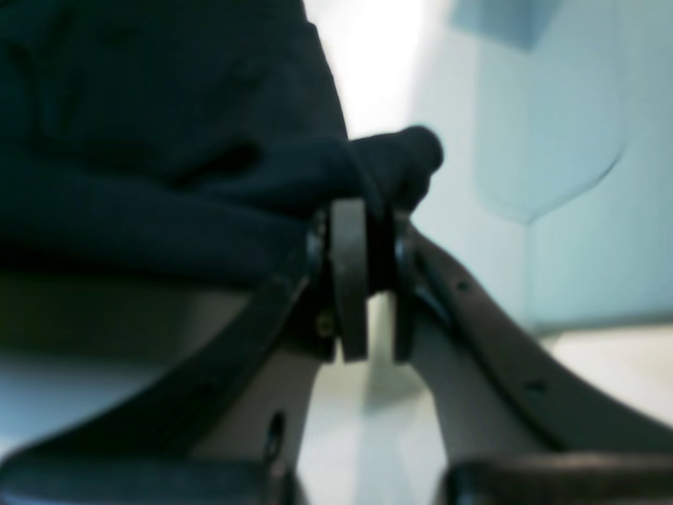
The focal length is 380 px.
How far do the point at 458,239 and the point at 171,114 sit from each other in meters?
0.223

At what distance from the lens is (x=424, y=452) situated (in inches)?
9.86

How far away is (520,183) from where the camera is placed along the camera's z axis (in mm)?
329

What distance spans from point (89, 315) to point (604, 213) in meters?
0.317

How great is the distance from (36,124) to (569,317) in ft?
1.191

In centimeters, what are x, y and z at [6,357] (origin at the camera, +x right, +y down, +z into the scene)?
(-16.6, 5.3, 21.0)

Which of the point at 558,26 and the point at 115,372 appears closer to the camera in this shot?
the point at 115,372

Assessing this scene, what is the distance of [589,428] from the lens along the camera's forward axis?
1.82 inches

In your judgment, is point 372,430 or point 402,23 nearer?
point 372,430

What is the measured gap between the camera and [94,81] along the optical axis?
26.1 centimetres

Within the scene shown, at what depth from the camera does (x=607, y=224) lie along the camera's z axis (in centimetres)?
23.4

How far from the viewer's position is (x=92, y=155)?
0.805 feet

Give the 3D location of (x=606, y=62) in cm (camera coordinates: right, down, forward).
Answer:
(19.4, -13.7, 25.7)

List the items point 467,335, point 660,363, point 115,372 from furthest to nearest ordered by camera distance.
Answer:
point 660,363 → point 115,372 → point 467,335

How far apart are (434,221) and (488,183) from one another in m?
0.067

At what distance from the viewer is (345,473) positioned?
238mm

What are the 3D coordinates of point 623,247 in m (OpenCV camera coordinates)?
(0.175, -0.003, 0.218)

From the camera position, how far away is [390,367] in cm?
26.2

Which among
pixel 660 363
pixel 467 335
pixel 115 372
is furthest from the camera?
pixel 660 363

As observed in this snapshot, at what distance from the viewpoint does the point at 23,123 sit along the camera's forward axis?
247 mm

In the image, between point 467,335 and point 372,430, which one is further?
point 372,430

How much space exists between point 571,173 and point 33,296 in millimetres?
355

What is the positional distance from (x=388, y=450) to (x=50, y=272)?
0.222 m
